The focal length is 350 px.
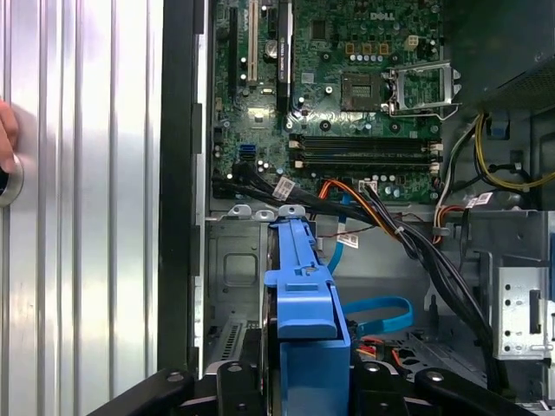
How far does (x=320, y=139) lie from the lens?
14.16 inches

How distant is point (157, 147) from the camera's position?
0.39 meters

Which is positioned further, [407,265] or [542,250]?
[407,265]

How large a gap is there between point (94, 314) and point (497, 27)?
484mm

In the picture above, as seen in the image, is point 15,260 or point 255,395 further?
point 15,260

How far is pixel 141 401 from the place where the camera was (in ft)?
0.30

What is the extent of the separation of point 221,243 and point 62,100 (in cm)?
24.3

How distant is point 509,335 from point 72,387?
426 millimetres

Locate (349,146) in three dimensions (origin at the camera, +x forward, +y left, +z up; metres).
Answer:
(0.360, -0.078, 0.068)

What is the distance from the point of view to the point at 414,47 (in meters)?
0.36

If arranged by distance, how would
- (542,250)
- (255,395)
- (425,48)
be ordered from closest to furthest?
(255,395), (542,250), (425,48)

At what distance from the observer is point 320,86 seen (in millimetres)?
368

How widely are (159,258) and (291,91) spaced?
0.21m

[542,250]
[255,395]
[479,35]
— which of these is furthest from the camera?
[479,35]

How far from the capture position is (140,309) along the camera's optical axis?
382 millimetres

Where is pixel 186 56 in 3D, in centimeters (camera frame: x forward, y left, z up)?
(20.9, 5.4, 9.5)

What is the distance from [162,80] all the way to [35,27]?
0.977 feet

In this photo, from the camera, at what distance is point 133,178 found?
38.5 centimetres

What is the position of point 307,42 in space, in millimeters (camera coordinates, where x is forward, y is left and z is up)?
(369, -34, 183)

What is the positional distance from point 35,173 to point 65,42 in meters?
0.15

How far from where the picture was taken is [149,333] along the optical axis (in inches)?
15.06

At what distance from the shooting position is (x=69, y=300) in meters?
0.38
